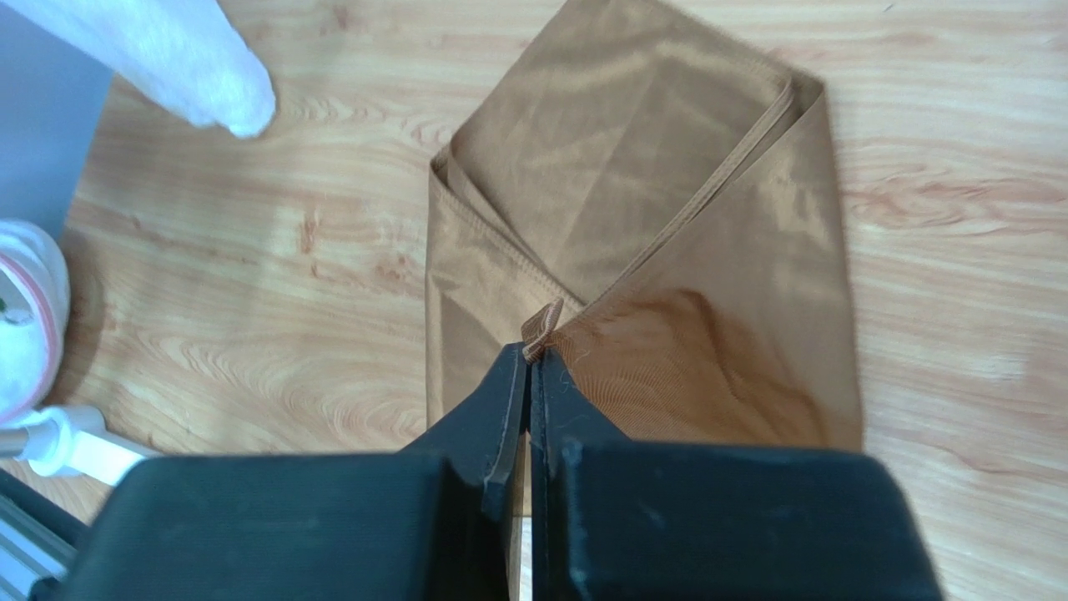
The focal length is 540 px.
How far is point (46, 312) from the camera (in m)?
0.457
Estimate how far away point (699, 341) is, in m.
0.291
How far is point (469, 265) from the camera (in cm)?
34.5
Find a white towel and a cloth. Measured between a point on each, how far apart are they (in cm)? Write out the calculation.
White towel: at (168, 42), depth ≈ 34.8 cm
Cloth: at (636, 207), depth ≈ 31.7 cm
Offset in the image plane ≈ 31.9 cm
Depth offset = 34.8 - 31.7 = 3.1 cm
Total distance = sqrt(offset in the image plane^2 + depth offset^2) = sqrt(31.9^2 + 3.1^2) = 32.1 cm
